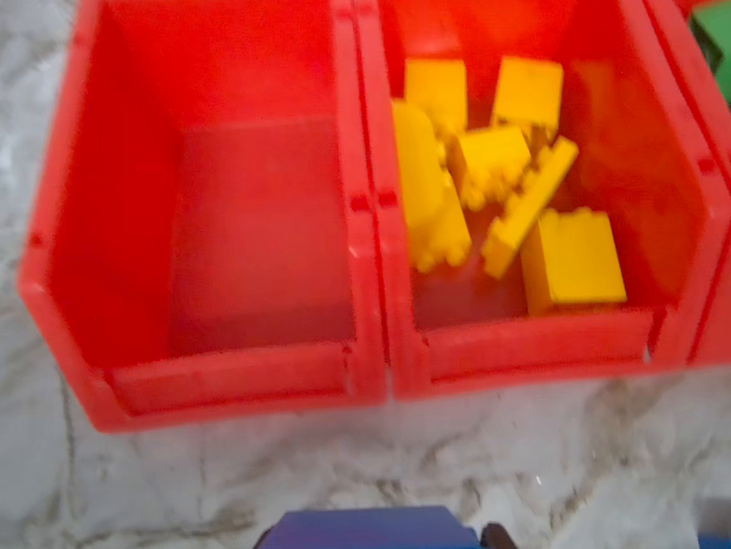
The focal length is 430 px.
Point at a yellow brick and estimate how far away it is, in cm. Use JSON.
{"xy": [509, 228], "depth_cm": 19.4}
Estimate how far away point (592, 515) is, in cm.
18.5
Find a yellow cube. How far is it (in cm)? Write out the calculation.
Position in the image: (531, 78)
Opposite edges: (494, 98), (559, 109)
Apparent size = sqrt((559 - 494)^2 + (109 - 98)^2) = 66 px
True size: about 3.3 cm
Depth = focal length * true size / apparent size = 430 * 3.3 / 66 = 21.5 cm
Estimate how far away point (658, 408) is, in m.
0.199
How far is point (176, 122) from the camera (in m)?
0.252
